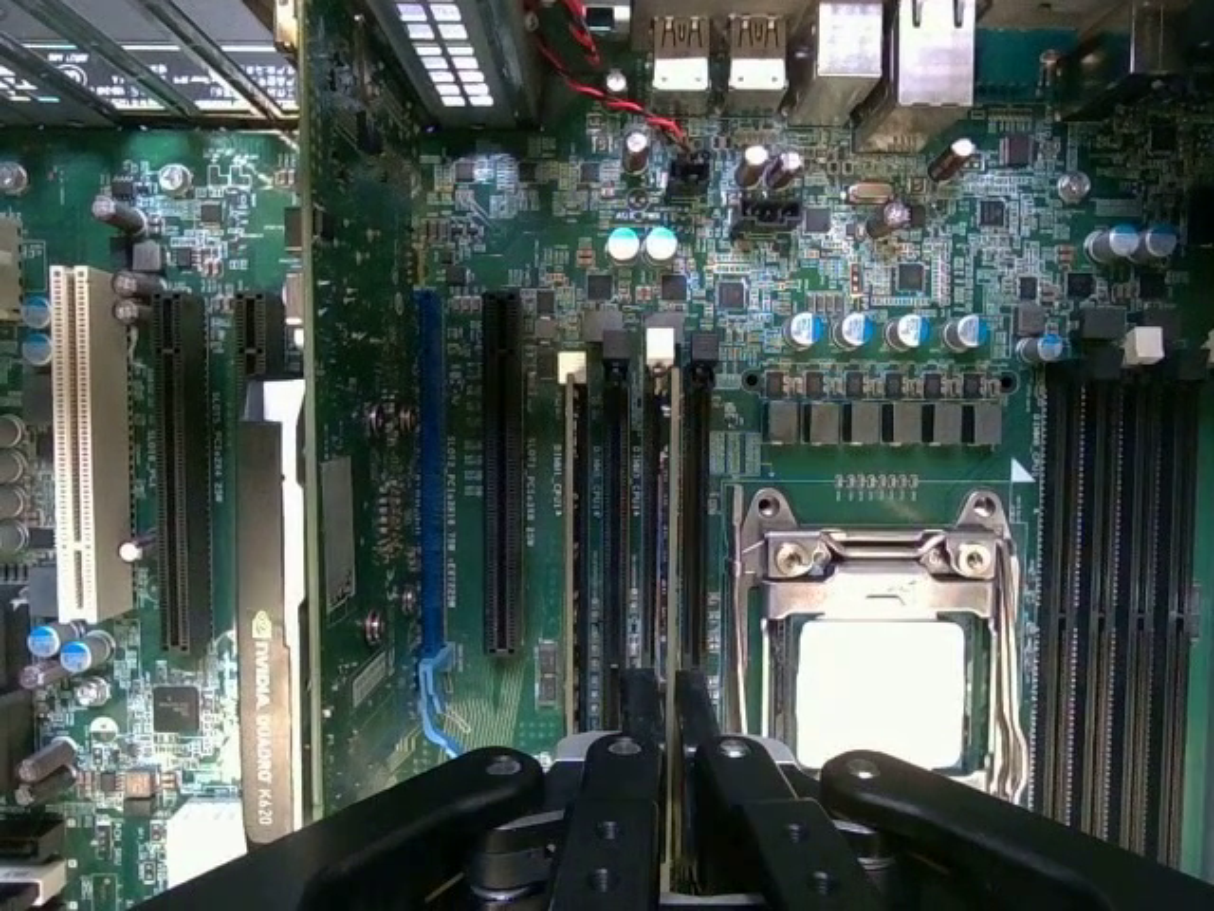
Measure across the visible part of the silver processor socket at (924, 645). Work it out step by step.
Physical span ≈ 6.5 cm
Endpoints: (765, 645), (1017, 645)
Span in pixels = 1017 - 765 = 252 px
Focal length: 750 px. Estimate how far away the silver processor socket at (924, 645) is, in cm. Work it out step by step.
Depth = focal length · physical span / span in pixels = 750 · 6.5 / 252 = 19.3 cm
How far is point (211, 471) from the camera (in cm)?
19.1
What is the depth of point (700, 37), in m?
0.170
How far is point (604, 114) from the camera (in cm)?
18.8
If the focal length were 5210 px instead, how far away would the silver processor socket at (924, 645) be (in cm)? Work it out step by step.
Depth = focal length · physical span / span in pixels = 5210 · 6.5 / 252 = 134.4 cm
